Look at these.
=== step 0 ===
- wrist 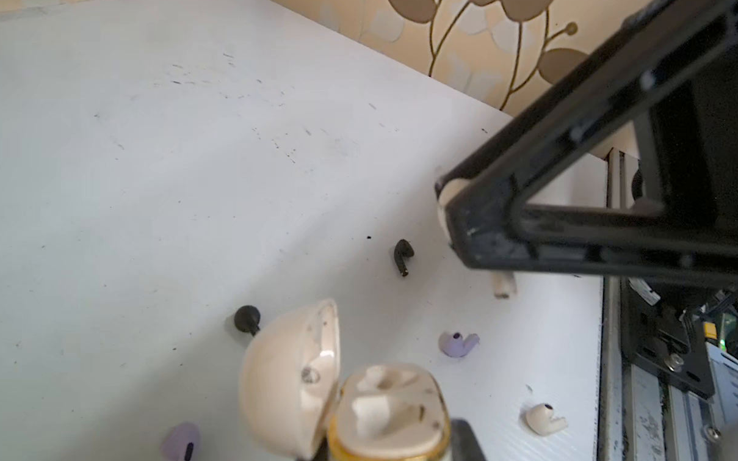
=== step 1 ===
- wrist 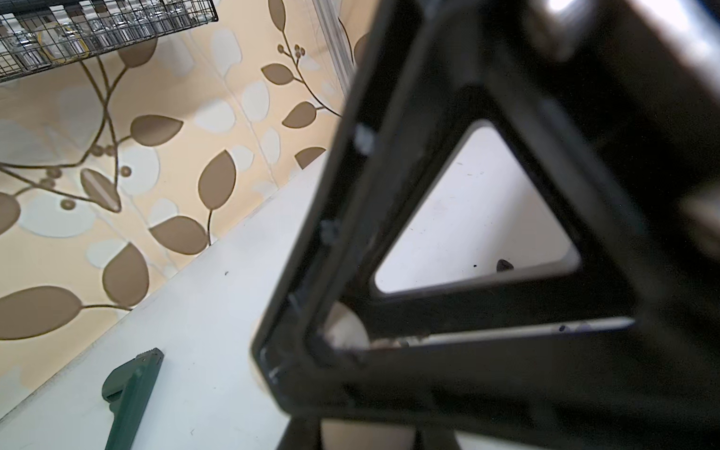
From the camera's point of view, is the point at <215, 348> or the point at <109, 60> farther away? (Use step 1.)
the point at <109, 60>

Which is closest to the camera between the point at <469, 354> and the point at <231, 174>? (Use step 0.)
the point at <469, 354>

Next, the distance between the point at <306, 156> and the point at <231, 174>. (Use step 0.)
~7.9 centimetres

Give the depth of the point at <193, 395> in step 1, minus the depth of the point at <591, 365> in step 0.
5.0 centimetres

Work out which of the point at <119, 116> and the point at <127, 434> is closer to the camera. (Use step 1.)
the point at <127, 434>

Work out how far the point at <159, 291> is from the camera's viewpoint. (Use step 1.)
~56.2 centimetres

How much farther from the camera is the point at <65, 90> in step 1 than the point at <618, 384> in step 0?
17.7 centimetres

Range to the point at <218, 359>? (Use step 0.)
~25.4 centimetres

